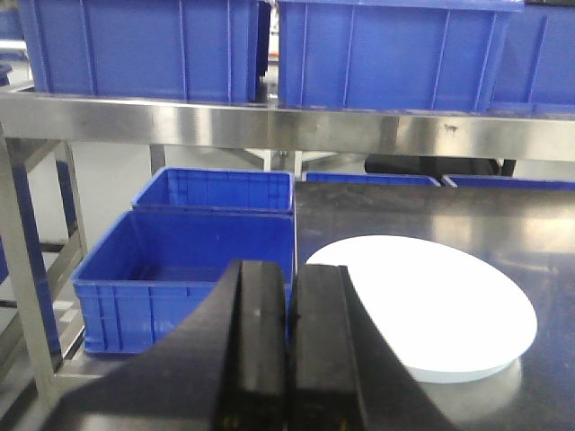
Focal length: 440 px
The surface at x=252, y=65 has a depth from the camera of 0.665 meters.
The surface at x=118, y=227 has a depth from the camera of 1.064 meters.
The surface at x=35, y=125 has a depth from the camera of 0.636 meters.
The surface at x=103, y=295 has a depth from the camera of 0.856 meters.
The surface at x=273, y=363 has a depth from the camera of 0.082 meters.
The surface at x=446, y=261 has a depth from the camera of 0.411 meters.
